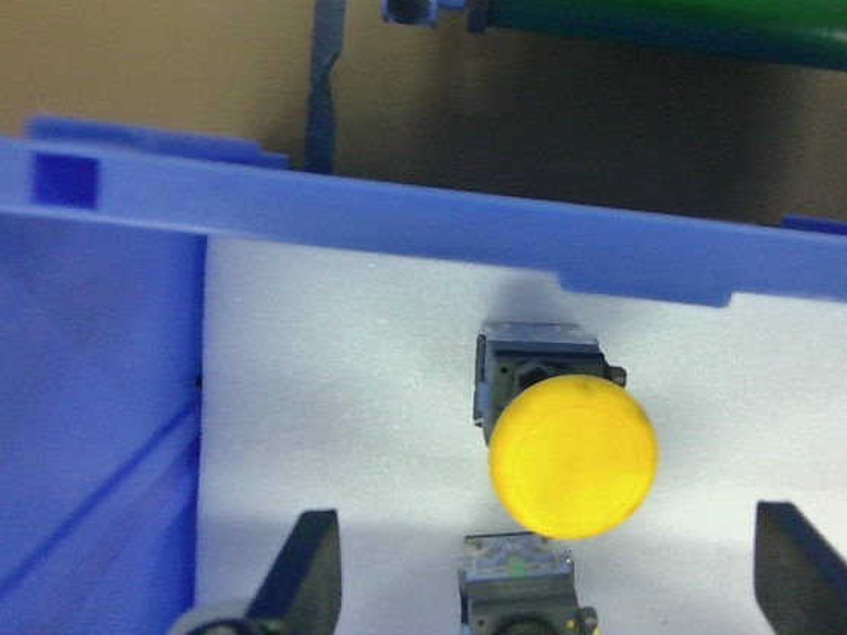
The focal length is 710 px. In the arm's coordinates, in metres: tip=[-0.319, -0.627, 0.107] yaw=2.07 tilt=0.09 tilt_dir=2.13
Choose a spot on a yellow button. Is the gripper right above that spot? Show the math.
Yellow button: pixel (573, 443)
Where the gripper would land: (542, 522)
Error right in the picture ≈ 0.006 m
Error up in the picture ≈ 0.018 m
Picture right, in the arm's axes = (cos(yaw), sin(yaw)) = (cos(2.07), sin(2.07)) = (-0.479, 0.878)
Picture up, in the arm's axes = (-sin(yaw), cos(yaw)) = (-0.878, -0.479)
Move = error right · picture right + error up · picture up = 0.006 · (-0.479, 0.878) + 0.018 · (-0.878, -0.479) = (-0.019, -0.003) m
Goal = tip + move = (-0.319, -0.627) + (-0.019, -0.003) = (-0.338, -0.630) m
Length of the move = √((-0.019)² + (-0.003)²) = 0.019 m
Lined up (within 0.02 m)? 0.019 < 0.02, so yes
